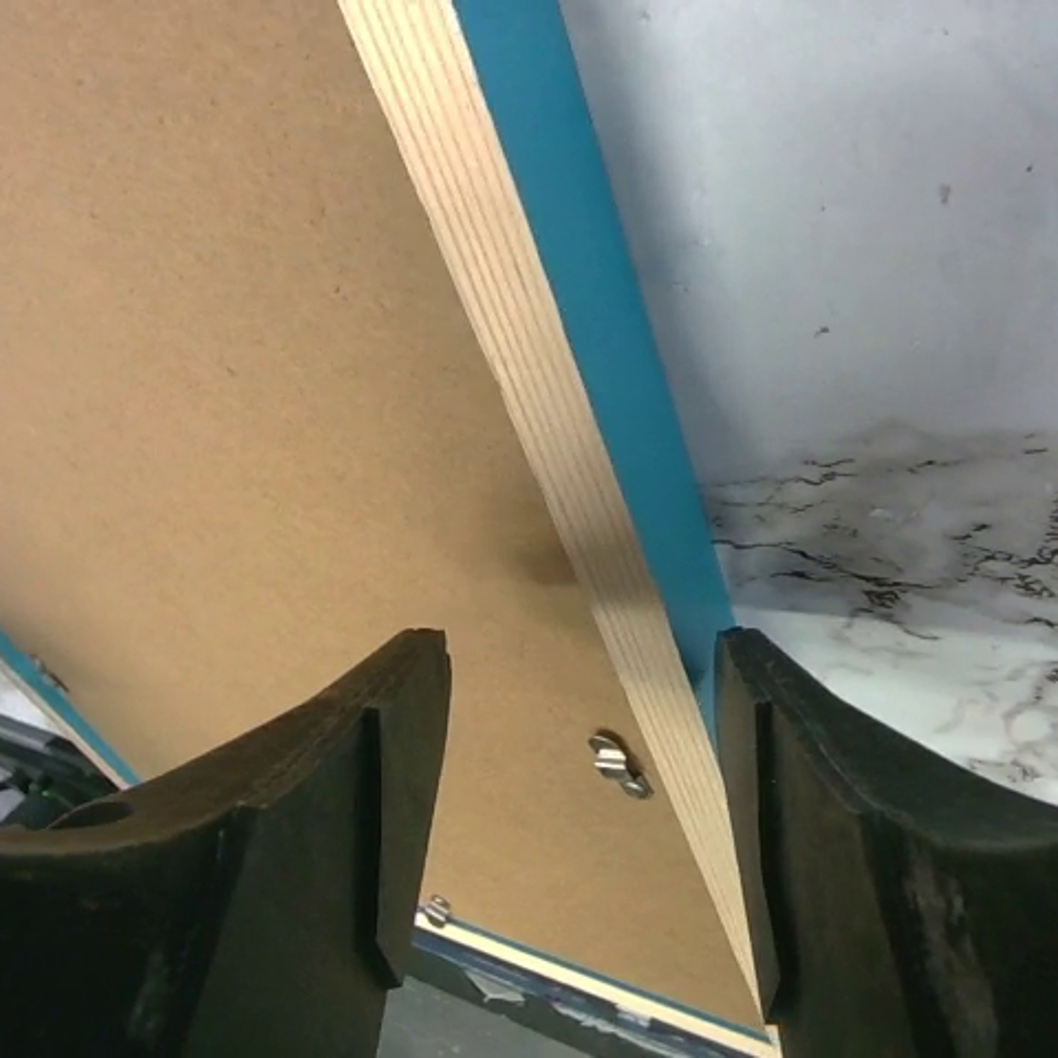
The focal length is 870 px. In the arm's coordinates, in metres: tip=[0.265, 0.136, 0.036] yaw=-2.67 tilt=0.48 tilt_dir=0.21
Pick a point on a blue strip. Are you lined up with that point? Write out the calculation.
Blue strip: pixel (519, 45)
Where the gripper would land: (589, 635)
Gap right in the image ≈ -0.011 m
Gap up in the image ≈ 0.090 m
Image right, in the arm's axes = (cos(yaw), sin(yaw)) = (cos(-2.67), sin(-2.67)) = (-0.891, -0.454)
Image up, in the arm's axes = (-sin(yaw), cos(yaw)) = (0.454, -0.891)
Move = gap right × image right + gap up × image up = -0.011 × (-0.891, -0.454) + 0.090 × (0.454, -0.891) = (0.051, -0.075) m
Goal = tip + move = (0.265, 0.136) + (0.051, -0.075) = (0.316, 0.061) m
Distance to move = √(0.051² + (-0.075)²) = 0.091 m
Lined up (within 0.02 m)? 0.091 ≥ 0.02, so no
